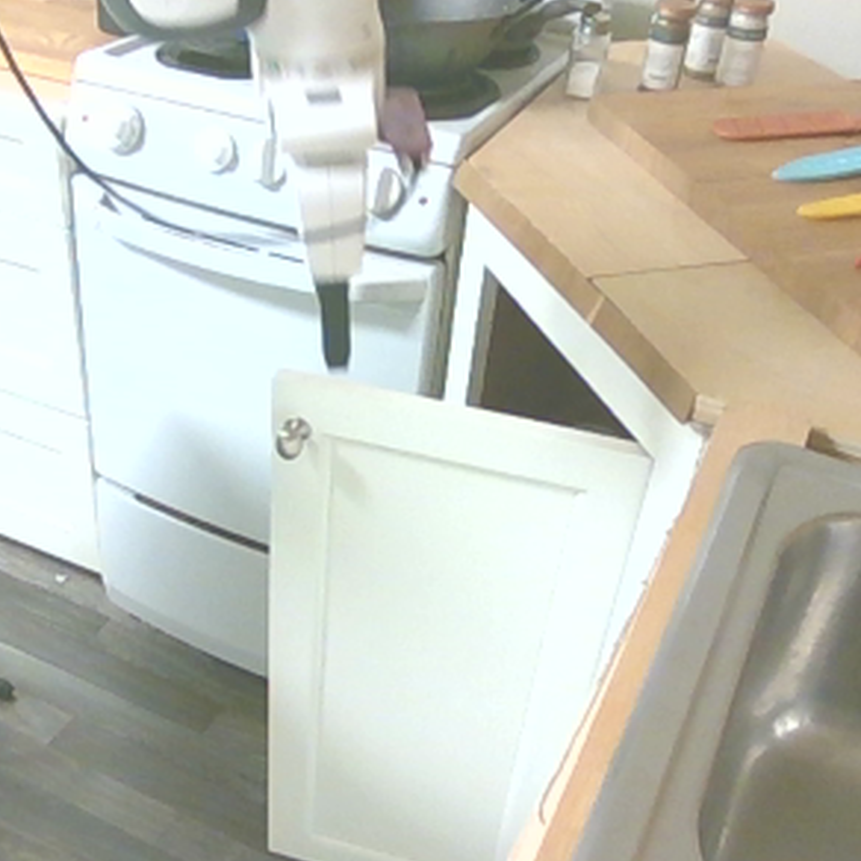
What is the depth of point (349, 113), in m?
0.724
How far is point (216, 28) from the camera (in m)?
0.711
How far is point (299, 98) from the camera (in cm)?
73.4
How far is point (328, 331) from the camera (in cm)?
84.2
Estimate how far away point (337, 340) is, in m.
0.849
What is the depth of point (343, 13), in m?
0.716
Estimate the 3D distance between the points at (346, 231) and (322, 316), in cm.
10.1
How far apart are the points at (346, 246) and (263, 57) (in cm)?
13.3
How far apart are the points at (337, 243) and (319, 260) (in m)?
0.017
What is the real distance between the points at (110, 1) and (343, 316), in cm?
25.8
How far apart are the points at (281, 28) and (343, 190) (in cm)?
10.7
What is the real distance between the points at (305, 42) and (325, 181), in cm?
8.6
